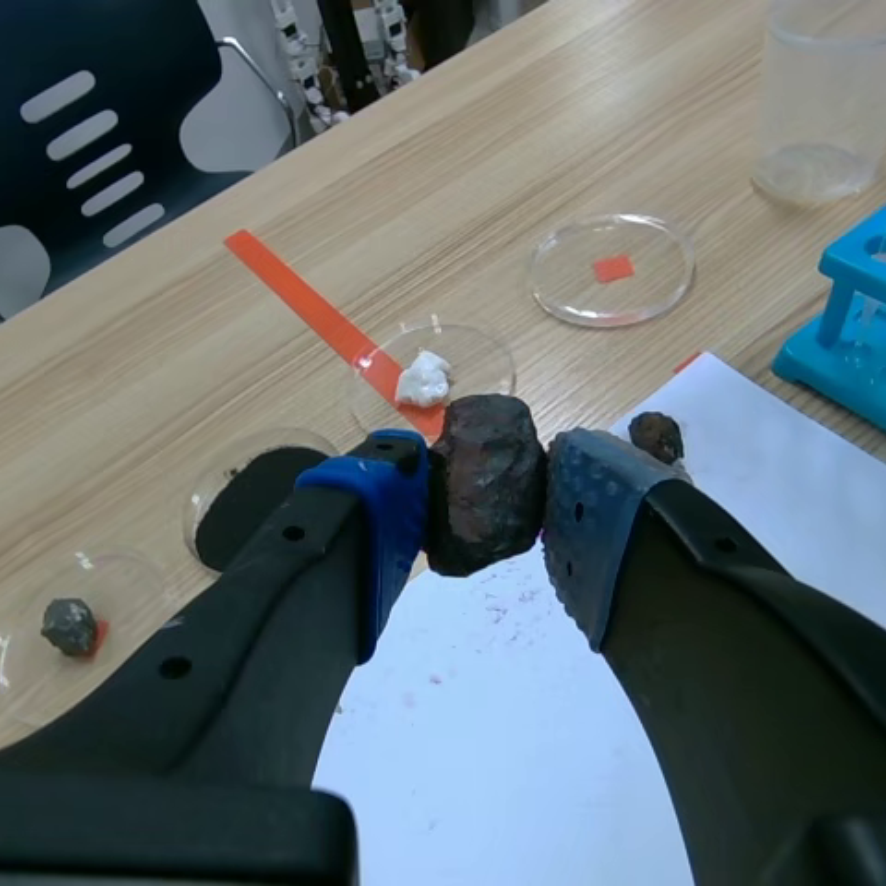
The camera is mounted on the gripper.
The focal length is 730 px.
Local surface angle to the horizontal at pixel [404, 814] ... 1°
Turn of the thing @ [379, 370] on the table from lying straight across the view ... 53°
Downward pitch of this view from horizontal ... 51°
